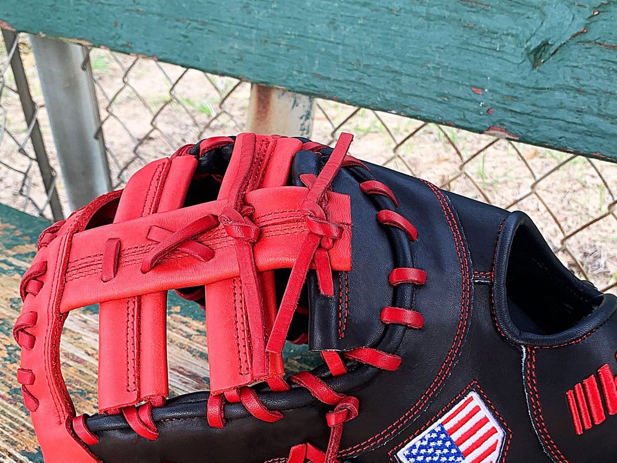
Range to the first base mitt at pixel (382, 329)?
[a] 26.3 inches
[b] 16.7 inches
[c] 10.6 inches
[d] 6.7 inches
b
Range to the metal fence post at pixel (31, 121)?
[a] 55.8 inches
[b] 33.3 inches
b
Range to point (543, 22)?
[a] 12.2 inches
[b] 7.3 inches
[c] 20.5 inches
c
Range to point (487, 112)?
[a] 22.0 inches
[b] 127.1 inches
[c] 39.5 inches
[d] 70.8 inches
a
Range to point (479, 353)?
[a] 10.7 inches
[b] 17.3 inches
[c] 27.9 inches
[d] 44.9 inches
b
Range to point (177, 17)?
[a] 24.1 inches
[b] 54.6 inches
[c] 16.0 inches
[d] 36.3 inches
a
